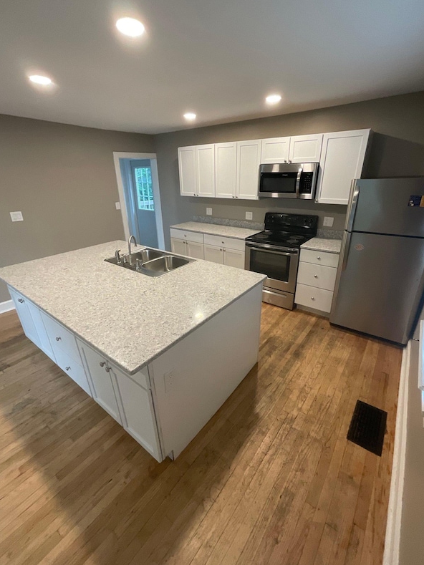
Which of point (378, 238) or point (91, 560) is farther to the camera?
point (378, 238)

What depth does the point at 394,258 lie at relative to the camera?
7.20ft

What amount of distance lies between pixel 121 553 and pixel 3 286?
3.35m

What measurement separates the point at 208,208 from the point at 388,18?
318cm

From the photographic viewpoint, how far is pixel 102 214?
3970 millimetres

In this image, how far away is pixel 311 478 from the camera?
4.65 ft

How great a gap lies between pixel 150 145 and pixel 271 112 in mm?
2477

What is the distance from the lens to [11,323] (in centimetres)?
300

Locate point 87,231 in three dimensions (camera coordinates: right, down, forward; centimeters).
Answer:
(-201, -83, 384)

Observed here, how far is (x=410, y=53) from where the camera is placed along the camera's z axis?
1.50 m

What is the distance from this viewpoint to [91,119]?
3101 mm

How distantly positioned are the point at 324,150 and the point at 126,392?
2984mm

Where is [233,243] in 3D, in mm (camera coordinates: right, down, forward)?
(318, -563, 3390)

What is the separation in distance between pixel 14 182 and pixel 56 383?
258cm

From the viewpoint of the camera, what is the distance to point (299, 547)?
3.81ft

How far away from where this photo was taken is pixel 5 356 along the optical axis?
2.42 m

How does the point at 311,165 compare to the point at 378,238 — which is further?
the point at 311,165

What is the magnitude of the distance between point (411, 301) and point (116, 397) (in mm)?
2647

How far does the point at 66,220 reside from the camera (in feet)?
11.6

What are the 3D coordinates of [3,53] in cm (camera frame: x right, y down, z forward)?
(-128, -142, 145)

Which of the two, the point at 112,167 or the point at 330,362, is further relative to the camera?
the point at 112,167

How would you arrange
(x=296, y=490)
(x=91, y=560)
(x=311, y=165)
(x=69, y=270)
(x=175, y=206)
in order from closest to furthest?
(x=91, y=560) < (x=296, y=490) < (x=69, y=270) < (x=311, y=165) < (x=175, y=206)

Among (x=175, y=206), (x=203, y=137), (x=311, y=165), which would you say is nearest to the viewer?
(x=311, y=165)
